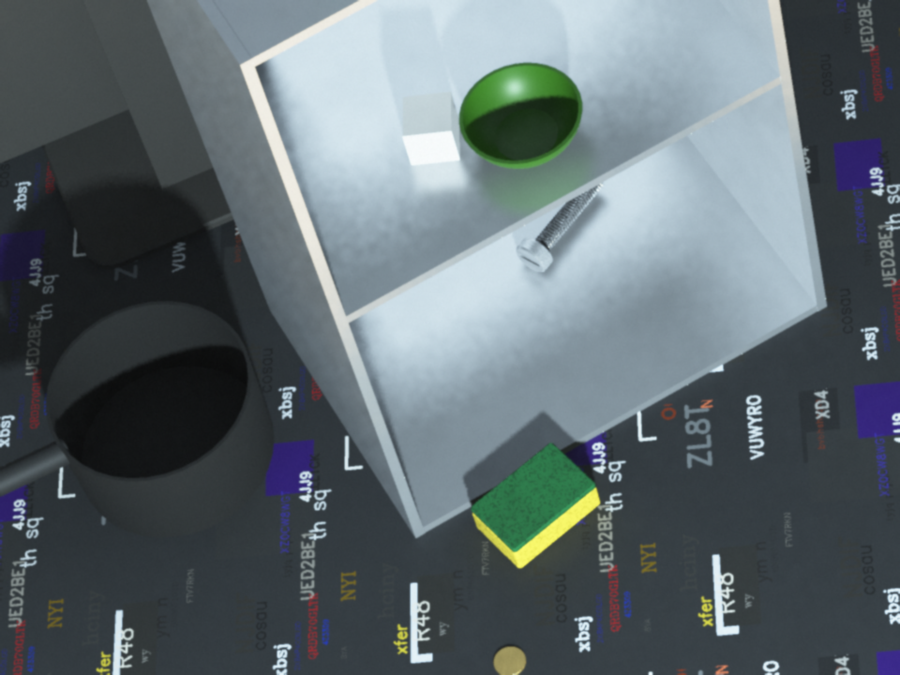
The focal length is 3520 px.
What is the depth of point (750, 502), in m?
2.776
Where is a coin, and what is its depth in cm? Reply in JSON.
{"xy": [509, 661], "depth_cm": 273.5}
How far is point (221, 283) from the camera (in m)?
2.981
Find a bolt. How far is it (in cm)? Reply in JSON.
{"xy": [553, 232], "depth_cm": 291.3}
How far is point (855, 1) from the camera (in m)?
3.025
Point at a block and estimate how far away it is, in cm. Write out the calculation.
Position in the image: (430, 127)
Opposite edges: (426, 95), (434, 162)
Size in the image = √((434 - 426)² + (162 - 95)²) = 67 px
Real size ≈ 5.0 cm
Distance from the camera = focal length · real size / size in the image = 3520 · 5.0 / 67 = 262.7 cm
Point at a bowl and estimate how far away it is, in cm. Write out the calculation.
Position in the image: (520, 114)
Opposite edges: (458, 115), (581, 115)
Size in the image = 581 - 458 = 123 px
Real size ≈ 9.1 cm
Distance from the camera = focal length · real size / size in the image = 3520 · 9.1 / 123 = 260.4 cm
